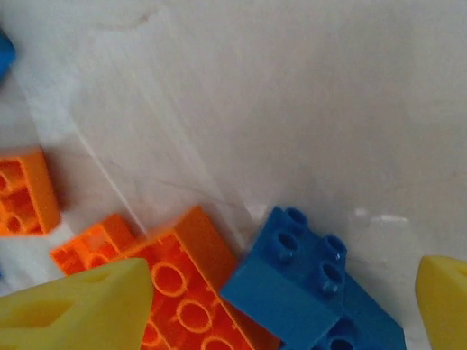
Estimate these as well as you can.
- Quick one: in the hand's frame, is the blue brick @ (295, 280) up or down from the tool line, and how far, in centimeters? Answer in a sentence.
- The TCP, moving up or down in the tool frame to center on the blue brick @ (295, 280), needs to go 0.7 cm down.
- How far laterally do the gripper fingers have to travel to be aligned with the orange brick @ (187, 285), in centimeters? Answer in a sentence.
- The side-to-side move that centers the gripper on the orange brick @ (187, 285) is 3.2 cm to the left.
- What's the depth of the orange brick @ (187, 285) in this frame, in centimeters? Answer in a sentence.
- The distance from the camera to the orange brick @ (187, 285) comes out to 12.1 cm.
- How far does the blue brick @ (295, 280) lie from the point of view of this shot, in centimeters? Answer in a sentence.
- From where the picture was taken, the blue brick @ (295, 280) is about 10.0 cm away.
- Sideways adjustment for the blue brick @ (295, 280), in centimeters? Answer in a sentence.
- Lining my fingers up with the blue brick @ (295, 280) takes a sideways move of 0.4 cm to the right.
